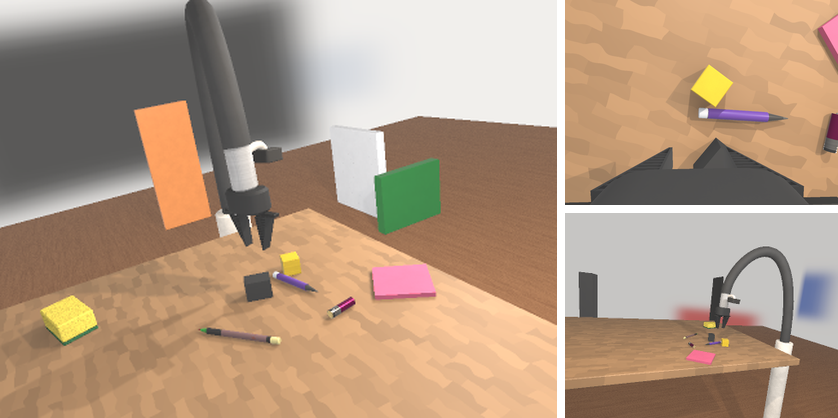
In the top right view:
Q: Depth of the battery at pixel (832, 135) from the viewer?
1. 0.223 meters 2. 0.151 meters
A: 1. 0.223 meters
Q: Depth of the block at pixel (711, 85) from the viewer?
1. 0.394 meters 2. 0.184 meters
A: 2. 0.184 meters
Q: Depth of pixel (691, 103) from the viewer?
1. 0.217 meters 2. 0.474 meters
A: 1. 0.217 meters
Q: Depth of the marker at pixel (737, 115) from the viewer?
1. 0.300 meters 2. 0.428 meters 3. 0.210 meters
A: 3. 0.210 meters
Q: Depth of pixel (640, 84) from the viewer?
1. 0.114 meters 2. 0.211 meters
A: 2. 0.211 meters
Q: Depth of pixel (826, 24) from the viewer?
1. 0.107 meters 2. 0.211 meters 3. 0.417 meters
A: 2. 0.211 meters
